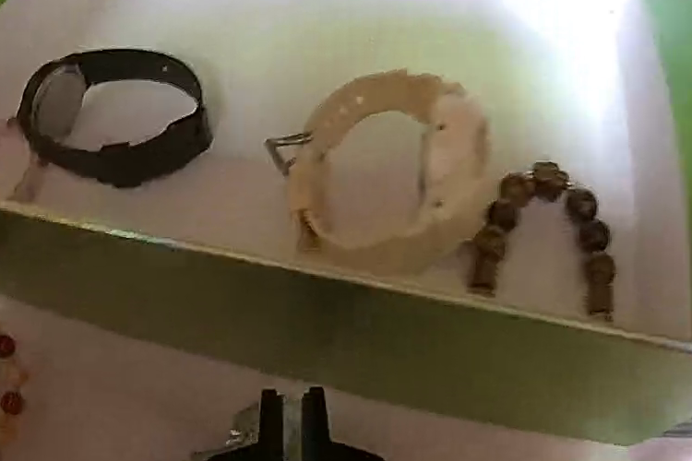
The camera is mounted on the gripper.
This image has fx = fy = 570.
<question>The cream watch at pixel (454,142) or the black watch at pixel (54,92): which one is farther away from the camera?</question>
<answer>Looks like the black watch.</answer>
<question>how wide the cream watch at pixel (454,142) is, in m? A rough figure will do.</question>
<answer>Around 0.06 metres across.</answer>
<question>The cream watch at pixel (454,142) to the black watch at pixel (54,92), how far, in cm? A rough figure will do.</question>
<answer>Looks like 15 centimetres.</answer>
